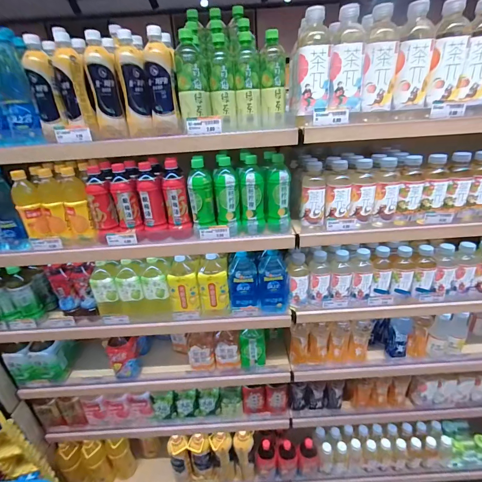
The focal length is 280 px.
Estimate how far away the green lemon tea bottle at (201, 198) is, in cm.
77.0
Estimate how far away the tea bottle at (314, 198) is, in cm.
78.5
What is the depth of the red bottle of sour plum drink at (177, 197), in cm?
78.4
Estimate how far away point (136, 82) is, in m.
0.63
